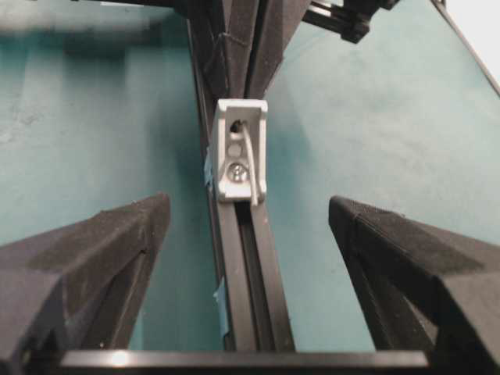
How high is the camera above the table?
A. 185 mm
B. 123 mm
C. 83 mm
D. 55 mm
A. 185 mm

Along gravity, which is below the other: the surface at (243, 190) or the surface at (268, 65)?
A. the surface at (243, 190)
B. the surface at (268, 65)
A. the surface at (243, 190)

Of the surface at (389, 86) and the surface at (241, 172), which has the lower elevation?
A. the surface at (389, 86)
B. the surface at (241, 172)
A. the surface at (389, 86)

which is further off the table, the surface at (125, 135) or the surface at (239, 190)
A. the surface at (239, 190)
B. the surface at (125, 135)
A. the surface at (239, 190)

